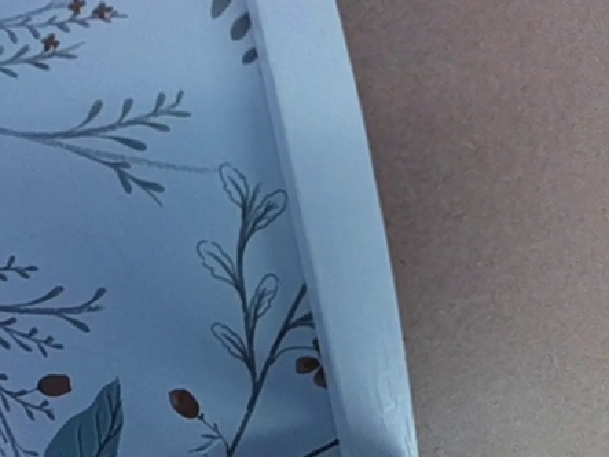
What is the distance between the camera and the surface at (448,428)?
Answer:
101 mm
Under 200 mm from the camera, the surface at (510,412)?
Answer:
yes
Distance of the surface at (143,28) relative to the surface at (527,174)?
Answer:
91 mm
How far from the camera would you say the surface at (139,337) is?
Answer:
95 mm
